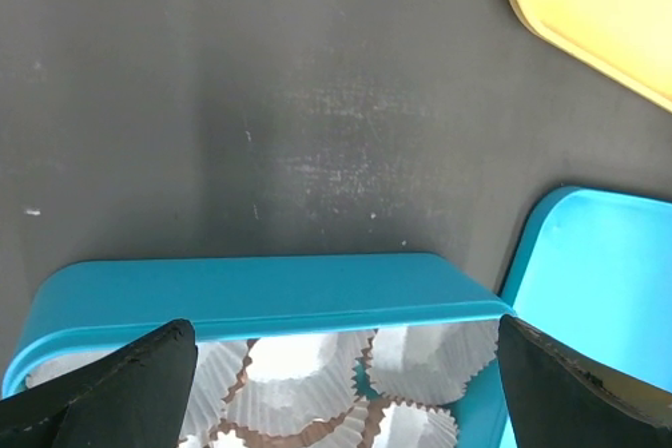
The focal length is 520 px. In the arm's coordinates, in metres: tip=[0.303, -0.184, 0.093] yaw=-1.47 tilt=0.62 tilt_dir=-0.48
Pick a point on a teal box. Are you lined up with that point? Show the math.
Teal box: pixel (269, 292)
Where the gripper would land if it went straight down: (290, 263)
Error right in the image ≈ -0.012 m
Error up in the image ≈ -0.003 m
Image right, in the arm's axes = (cos(yaw), sin(yaw)) = (cos(-1.47), sin(-1.47)) = (0.101, -0.995)
Image up, in the arm's axes = (-sin(yaw), cos(yaw)) = (0.995, 0.101)
Move = error right · image right + error up · image up = -0.012 · (0.101, -0.995) + (-0.003) · (0.995, 0.101) = (-0.004, 0.012) m
Goal = tip + move = (0.303, -0.184) + (-0.004, 0.012) = (0.299, -0.172) m
Length of the move = √((-0.004)² + 0.012²) = 0.013 m
Lined up (within 0.02 m)? 0.013 < 0.02, so yes
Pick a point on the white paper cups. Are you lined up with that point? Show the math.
White paper cups: pixel (309, 429)
Where the gripper would land if it went straight down: (290, 263)
Error right in the image ≈ 0.003 m
Error up in the image ≈ -0.075 m
Image right, in the arm's axes = (cos(yaw), sin(yaw)) = (cos(-1.47), sin(-1.47)) = (0.101, -0.995)
Image up, in the arm's axes = (-sin(yaw), cos(yaw)) = (0.995, 0.101)
Move = error right · image right + error up · image up = 0.003 · (0.101, -0.995) + (-0.075) · (0.995, 0.101) = (-0.074, -0.011) m
Goal = tip + move = (0.303, -0.184) + (-0.074, -0.011) = (0.229, -0.195) m
Length of the move = √((-0.074)² + (-0.011)²) = 0.075 m
Lined up (within 0.02 m)? 0.075 ≥ 0.02, so no
